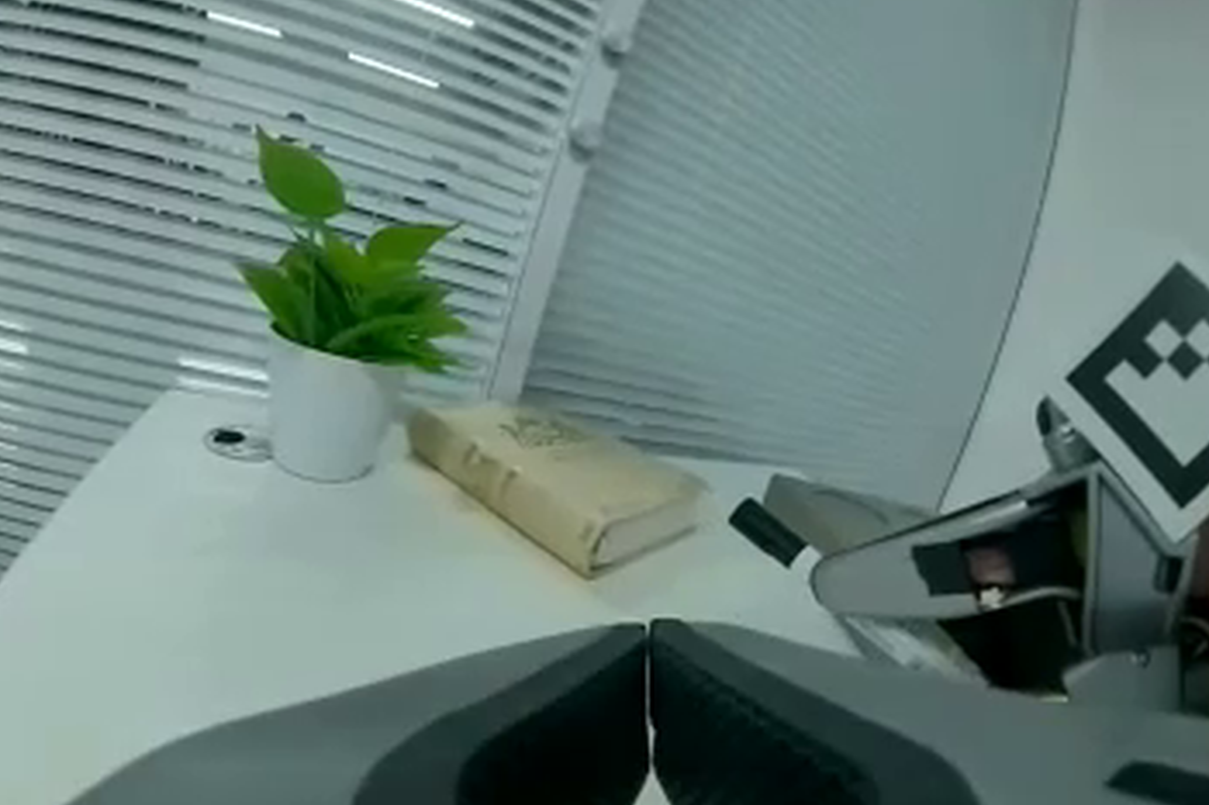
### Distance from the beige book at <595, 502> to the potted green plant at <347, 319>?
21.8 centimetres.

